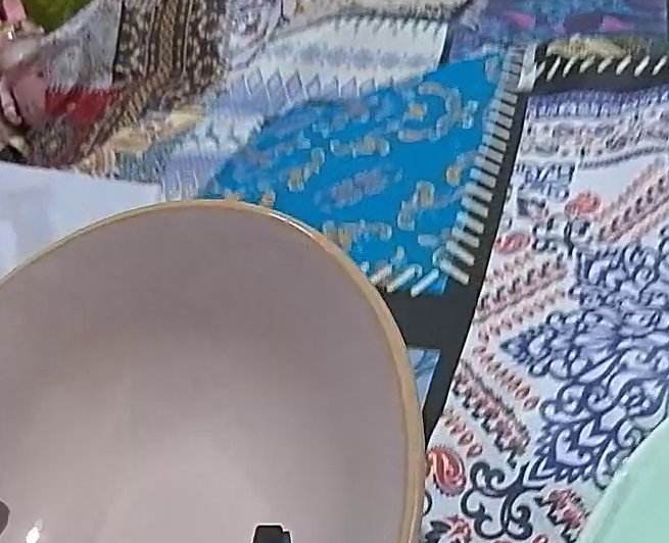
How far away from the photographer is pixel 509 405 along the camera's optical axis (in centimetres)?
20.0

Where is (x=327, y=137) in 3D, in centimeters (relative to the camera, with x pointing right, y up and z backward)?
(-0.4, 7.4, -34.2)

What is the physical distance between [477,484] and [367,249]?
12.0 cm

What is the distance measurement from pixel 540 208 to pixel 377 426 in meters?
0.181

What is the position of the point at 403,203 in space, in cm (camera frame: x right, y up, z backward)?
(3.2, 3.2, -28.9)

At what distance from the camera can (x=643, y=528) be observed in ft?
0.440

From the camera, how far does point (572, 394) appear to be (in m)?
0.192

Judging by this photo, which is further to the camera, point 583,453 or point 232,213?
point 583,453

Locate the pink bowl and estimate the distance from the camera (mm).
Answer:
[139, 456], 163 mm

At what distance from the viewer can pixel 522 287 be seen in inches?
9.35

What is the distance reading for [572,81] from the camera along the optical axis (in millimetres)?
318

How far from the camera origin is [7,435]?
16.5cm

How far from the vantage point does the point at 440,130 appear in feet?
1.062

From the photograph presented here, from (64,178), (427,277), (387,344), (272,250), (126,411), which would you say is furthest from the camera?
(64,178)

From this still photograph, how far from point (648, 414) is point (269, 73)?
1.506 feet

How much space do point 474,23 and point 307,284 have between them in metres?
0.461

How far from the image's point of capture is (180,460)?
0.520ft
